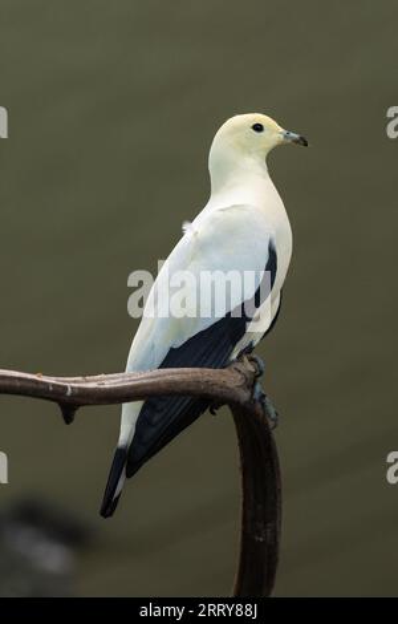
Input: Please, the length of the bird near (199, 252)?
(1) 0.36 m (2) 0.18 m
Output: 1
